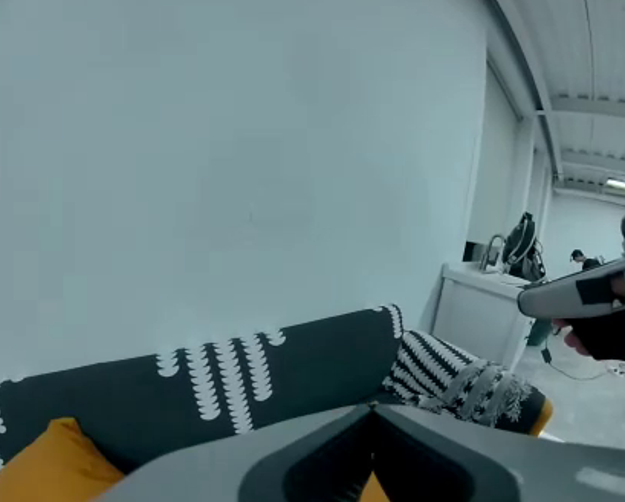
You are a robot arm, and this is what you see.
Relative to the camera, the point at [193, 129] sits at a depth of 48.6 centimeters.
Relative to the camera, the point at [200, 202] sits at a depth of 51.8 centimeters.
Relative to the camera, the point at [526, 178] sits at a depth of 188.9 centimeters.
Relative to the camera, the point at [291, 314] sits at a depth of 66.3 centimeters.
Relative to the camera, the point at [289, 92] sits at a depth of 57.0 centimeters.
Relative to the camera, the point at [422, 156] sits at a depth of 85.8 centimeters.
